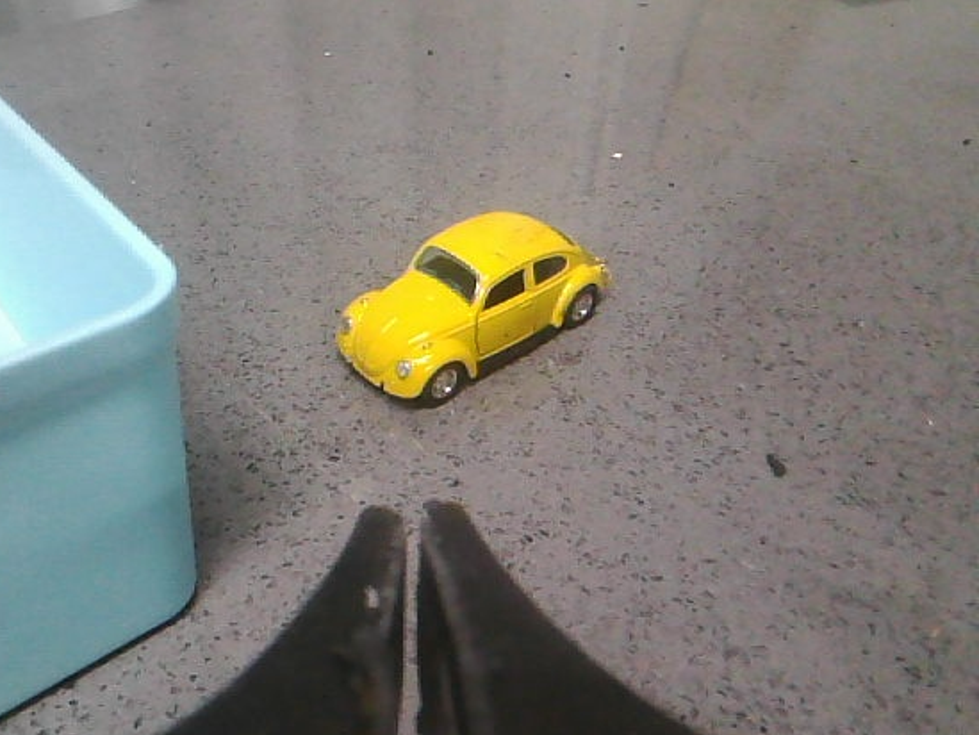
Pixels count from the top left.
Does the yellow beetle span less than 60 millimetres in width? Answer in JSON. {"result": true}
Destination is the blue box at pixel <13, 509>. Moving the yellow beetle there: closer to the camera or farther from the camera? Answer in JSON. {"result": "closer"}
what sideways direction should the blue box at pixel <13, 509> move in to be centred in the image horizontally? Answer in JSON. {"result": "right"}
